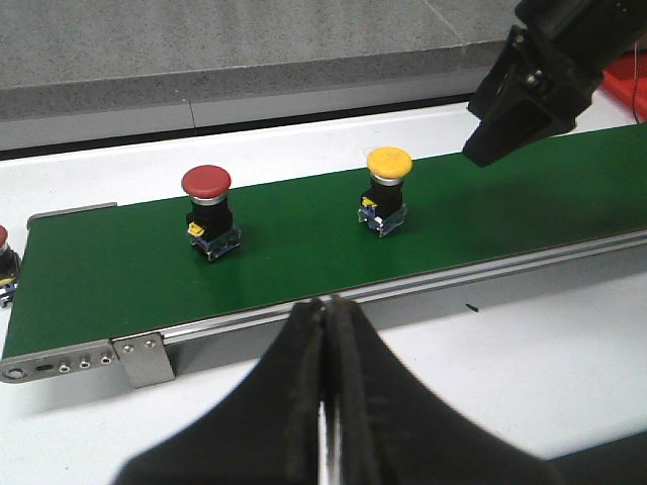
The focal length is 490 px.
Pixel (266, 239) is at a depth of 17.4 inches.
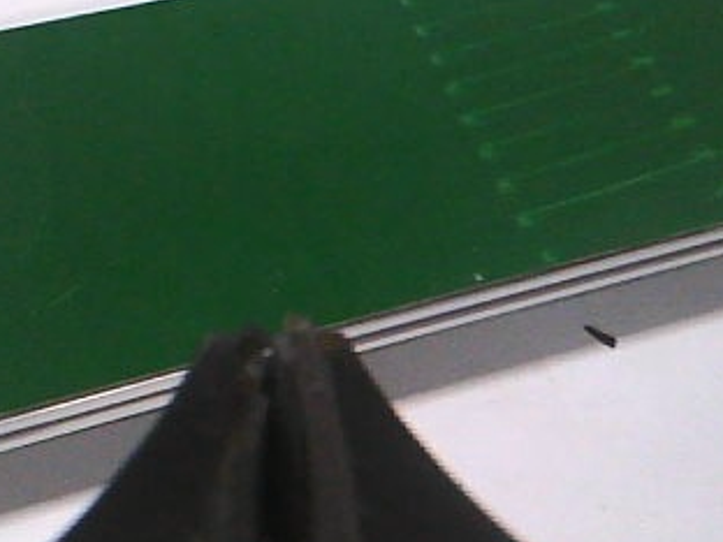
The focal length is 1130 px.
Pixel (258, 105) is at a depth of 15.6 inches.
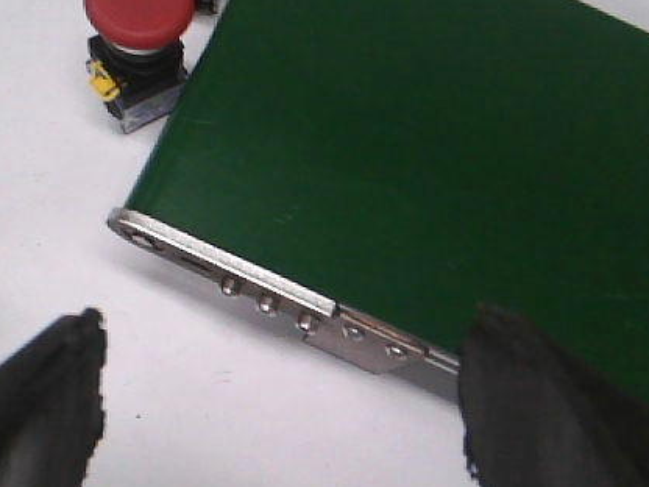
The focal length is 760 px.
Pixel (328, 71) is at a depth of 10.7 inches.
